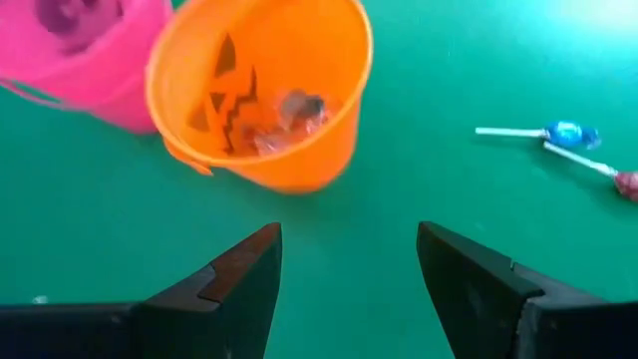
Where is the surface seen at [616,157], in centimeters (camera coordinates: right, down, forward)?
(23.8, -1.9, 25.9)

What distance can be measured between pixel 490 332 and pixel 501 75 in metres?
0.295

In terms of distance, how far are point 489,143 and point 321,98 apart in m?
0.153

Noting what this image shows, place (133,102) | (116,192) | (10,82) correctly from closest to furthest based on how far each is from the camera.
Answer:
(10,82), (133,102), (116,192)

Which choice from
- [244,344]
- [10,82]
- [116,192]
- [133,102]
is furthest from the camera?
[116,192]

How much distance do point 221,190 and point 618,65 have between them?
375mm

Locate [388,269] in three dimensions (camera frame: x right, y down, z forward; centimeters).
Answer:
(5.2, 7.1, 25.8)

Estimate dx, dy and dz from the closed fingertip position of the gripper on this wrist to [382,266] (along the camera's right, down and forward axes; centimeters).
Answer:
(3.7, 5.1, 15.0)

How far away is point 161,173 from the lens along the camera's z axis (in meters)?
0.320

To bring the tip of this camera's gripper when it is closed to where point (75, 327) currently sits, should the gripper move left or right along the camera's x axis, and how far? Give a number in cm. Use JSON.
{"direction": "left", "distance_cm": 3.8}

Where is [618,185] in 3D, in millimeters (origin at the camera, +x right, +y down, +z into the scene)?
(228, 4, 248)

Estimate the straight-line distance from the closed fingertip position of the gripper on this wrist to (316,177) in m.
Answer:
0.142

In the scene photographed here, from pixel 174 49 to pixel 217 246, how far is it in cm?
16.3

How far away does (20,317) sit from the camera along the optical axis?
3.5cm

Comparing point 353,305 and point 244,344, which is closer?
point 244,344

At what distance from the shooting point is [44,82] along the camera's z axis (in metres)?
0.223

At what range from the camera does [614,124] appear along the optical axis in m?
0.268

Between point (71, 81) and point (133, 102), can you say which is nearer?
point (71, 81)

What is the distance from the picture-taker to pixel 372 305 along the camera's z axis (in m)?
0.251

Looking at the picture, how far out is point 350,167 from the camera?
0.955 ft

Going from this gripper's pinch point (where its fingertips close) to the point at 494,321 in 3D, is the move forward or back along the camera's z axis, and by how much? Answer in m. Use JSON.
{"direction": "back", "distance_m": 0.042}

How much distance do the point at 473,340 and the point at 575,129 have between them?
10.37 inches

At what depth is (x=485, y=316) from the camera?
0.070 m

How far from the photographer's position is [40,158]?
0.351 metres

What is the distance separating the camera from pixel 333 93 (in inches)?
11.34

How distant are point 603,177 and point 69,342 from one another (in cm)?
33.5

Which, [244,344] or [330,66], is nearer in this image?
[244,344]
